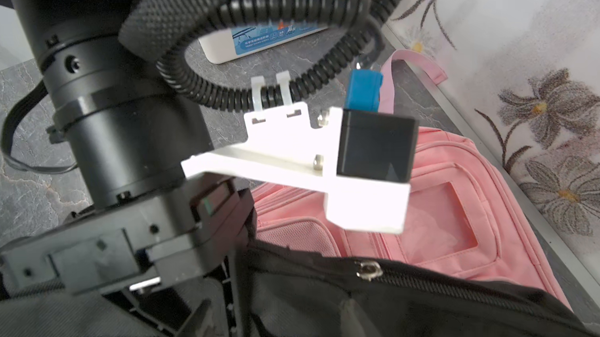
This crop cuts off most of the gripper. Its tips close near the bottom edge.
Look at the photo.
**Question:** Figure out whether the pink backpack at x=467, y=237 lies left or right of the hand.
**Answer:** That's right.

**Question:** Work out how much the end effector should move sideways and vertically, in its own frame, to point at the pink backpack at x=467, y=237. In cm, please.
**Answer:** The gripper should go 20.0 cm right and 10.0 cm down.

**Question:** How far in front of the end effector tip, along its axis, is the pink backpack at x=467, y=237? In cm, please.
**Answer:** About 15.7 cm along the axis.

